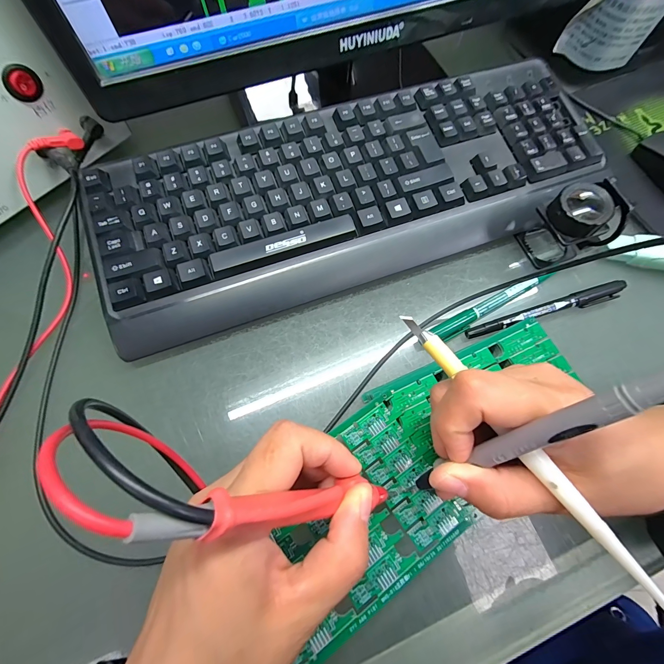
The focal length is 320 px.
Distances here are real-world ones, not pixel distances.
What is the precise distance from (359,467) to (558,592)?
6.62 inches

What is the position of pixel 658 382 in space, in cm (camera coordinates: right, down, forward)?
(9.8, 1.5, 9.5)

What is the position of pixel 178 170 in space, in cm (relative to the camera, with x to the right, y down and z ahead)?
(-12.1, -12.8, 25.1)

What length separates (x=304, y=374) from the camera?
23.8 cm

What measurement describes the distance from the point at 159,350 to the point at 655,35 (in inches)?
22.31

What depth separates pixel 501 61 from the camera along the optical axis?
38.6 cm

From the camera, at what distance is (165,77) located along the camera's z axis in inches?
9.18

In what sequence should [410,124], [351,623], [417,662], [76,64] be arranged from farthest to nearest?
[410,124] > [76,64] > [417,662] > [351,623]

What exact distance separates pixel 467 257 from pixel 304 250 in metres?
0.144

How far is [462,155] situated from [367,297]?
0.517ft

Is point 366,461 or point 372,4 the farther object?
point 372,4

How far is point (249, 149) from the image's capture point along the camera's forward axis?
0.259 metres

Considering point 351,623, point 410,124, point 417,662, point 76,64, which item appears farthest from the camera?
point 410,124

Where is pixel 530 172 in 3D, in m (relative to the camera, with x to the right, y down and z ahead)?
(0.171, -0.138, 0.273)

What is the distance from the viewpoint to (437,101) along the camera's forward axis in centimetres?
28.2

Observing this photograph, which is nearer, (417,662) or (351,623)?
(351,623)

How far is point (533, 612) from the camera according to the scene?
194mm

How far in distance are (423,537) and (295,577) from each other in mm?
88

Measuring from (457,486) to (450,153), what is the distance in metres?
0.277

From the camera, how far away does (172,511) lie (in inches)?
3.22

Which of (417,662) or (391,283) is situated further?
(391,283)

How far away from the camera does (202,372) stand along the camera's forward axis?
23.9 cm

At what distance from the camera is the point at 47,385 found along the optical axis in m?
0.231
